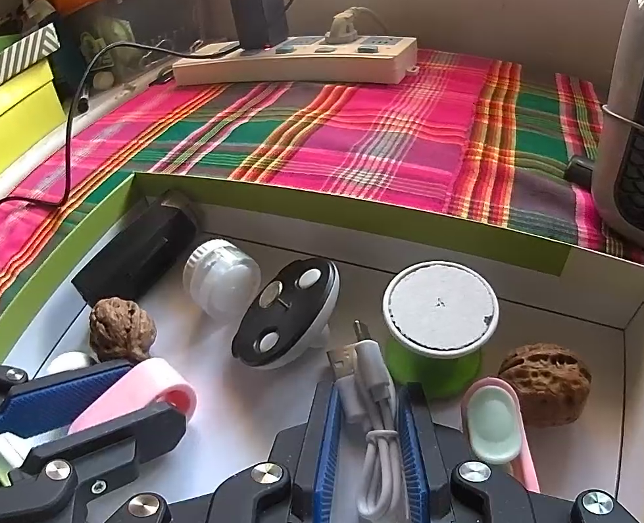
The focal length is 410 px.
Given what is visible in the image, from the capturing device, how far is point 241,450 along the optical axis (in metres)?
0.121

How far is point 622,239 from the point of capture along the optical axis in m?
0.160

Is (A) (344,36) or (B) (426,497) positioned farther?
(A) (344,36)

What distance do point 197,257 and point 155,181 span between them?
0.221 feet

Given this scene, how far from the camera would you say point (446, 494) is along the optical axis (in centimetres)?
6.9

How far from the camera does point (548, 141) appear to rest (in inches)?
9.23

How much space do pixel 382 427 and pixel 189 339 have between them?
3.36 inches

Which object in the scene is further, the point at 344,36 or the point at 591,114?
the point at 344,36

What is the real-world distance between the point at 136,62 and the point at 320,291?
0.535m

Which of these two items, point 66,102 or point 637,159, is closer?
point 637,159

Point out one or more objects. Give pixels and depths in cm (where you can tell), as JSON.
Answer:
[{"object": "green spool", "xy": [437, 339], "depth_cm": 10.4}, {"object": "coiled white cable", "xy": [378, 445]}]

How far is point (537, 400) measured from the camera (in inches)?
3.81

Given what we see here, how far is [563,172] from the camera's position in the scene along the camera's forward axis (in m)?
0.207

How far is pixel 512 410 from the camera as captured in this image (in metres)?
0.095

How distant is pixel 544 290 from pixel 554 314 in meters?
0.013

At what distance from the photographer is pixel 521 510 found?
5.8cm

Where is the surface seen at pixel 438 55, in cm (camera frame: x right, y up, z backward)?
(11.5, 21.7, -37.1)

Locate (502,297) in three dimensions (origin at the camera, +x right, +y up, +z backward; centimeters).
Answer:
(6.9, -1.3, -14.4)
